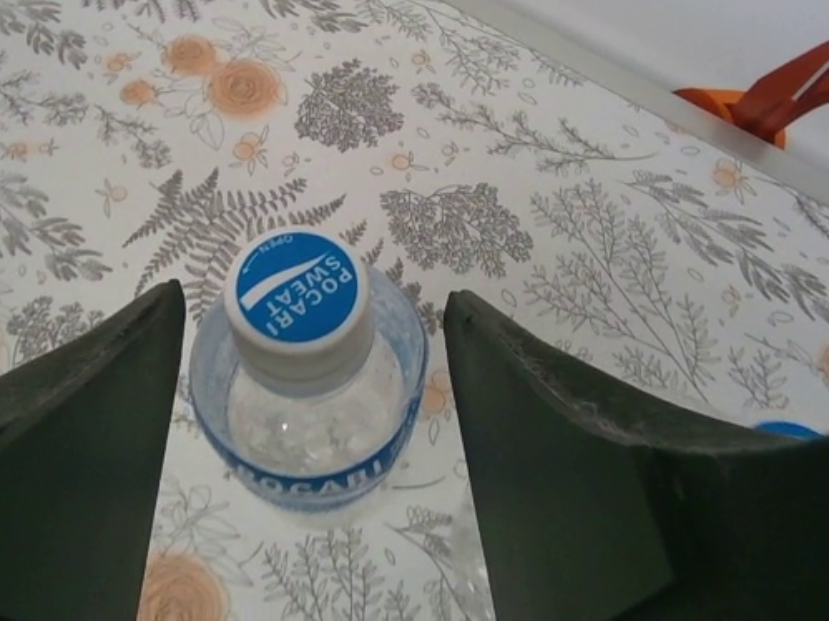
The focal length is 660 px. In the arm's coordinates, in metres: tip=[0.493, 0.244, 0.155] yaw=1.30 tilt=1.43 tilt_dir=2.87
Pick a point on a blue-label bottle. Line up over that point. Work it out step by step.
Blue-label bottle: pixel (311, 405)
Going straight down, the gripper lands at: (314, 303)
Error right in the image ≈ -0.001 m
Error up in the image ≈ -0.021 m
Image right, in the arm's axes = (cos(yaw), sin(yaw)) = (cos(1.30), sin(1.30)) = (0.267, 0.964)
Image up, in the arm's axes = (-sin(yaw), cos(yaw)) = (-0.964, 0.267)
Move = error right · image right + error up · image up = -0.001 · (0.267, 0.964) + (-0.021) · (-0.964, 0.267) = (0.020, -0.007) m
Target = tip + move = (0.493, 0.244) + (0.020, -0.007) = (0.513, 0.237) m
Distance to move = √(0.020² + (-0.007)²) = 0.021 m
Lined up already (within 0.02 m)? 0.021 ≥ 0.02, so no
